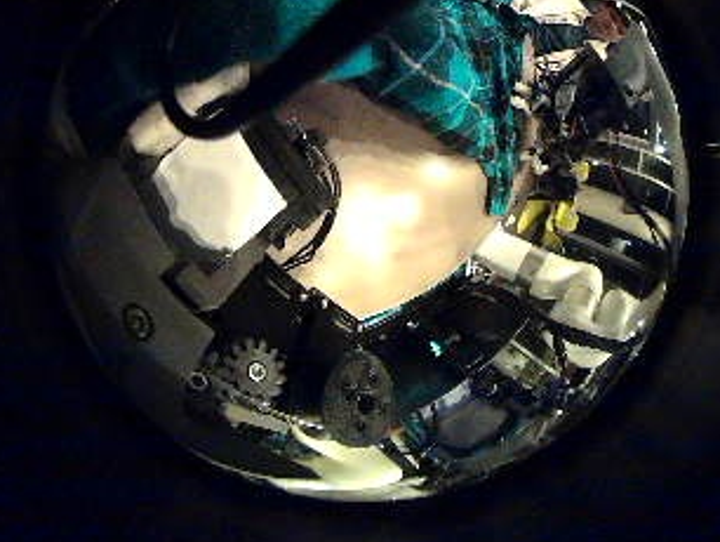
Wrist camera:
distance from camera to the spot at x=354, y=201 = 15.2 centimetres
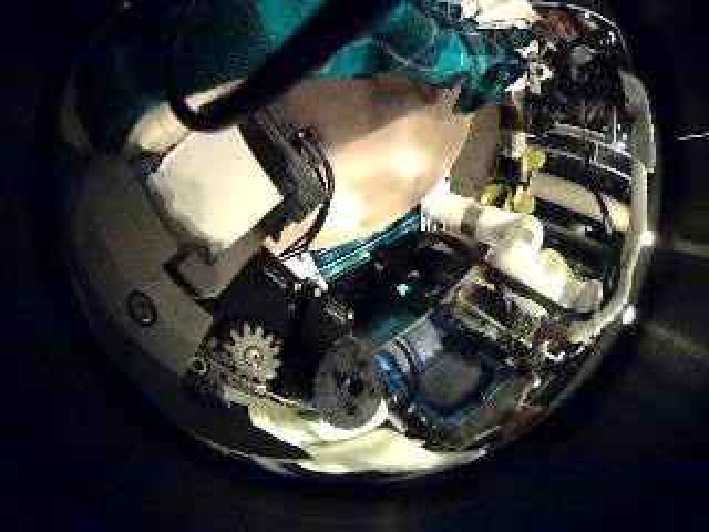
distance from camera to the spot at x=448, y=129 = 36.7 centimetres
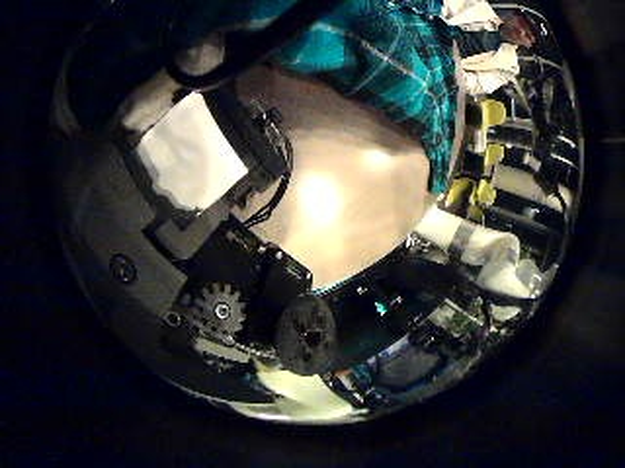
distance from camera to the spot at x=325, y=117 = 13.5 centimetres
